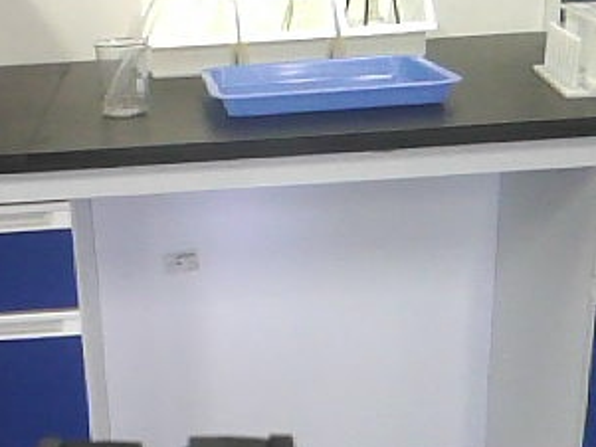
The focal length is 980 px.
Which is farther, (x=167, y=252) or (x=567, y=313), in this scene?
(x=167, y=252)

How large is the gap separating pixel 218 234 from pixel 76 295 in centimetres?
40.5

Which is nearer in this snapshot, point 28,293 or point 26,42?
point 28,293

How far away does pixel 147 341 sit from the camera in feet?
5.272

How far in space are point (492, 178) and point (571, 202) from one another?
0.260 m

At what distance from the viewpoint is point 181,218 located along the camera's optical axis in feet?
5.101

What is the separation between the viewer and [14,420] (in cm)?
124.0

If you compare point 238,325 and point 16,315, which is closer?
point 16,315

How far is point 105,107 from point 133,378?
0.523 metres

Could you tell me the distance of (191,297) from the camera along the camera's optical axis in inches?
62.79

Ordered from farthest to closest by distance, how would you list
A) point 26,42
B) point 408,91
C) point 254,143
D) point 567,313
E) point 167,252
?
point 26,42 > point 167,252 > point 567,313 > point 408,91 > point 254,143

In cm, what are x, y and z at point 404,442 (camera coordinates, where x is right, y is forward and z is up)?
(18.4, 172.8, -38.2)

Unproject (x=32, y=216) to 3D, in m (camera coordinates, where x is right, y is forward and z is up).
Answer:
(-0.324, 1.167, 0.009)

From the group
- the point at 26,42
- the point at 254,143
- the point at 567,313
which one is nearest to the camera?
the point at 254,143

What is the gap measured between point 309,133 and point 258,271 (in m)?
0.469

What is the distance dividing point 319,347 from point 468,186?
0.355 meters

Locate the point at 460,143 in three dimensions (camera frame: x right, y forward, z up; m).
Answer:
(0.189, 1.196, 0.094)

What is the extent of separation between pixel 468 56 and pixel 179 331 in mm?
654

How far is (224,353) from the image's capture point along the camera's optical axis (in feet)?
5.355

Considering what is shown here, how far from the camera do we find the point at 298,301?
1.624m

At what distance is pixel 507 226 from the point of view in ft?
5.190

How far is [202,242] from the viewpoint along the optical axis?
1.571m

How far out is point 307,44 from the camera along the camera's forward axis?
5.227 feet
